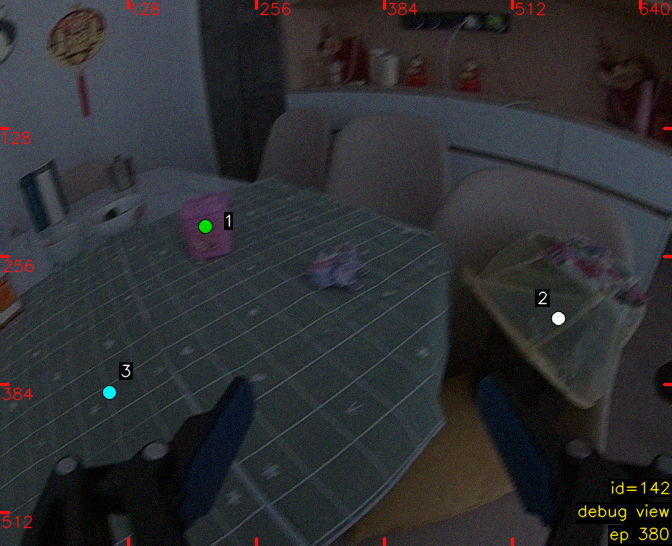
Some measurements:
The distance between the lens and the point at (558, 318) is 35.3 cm.
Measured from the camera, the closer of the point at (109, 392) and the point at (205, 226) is the point at (109, 392).
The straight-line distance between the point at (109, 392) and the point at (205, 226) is 29.2 cm.
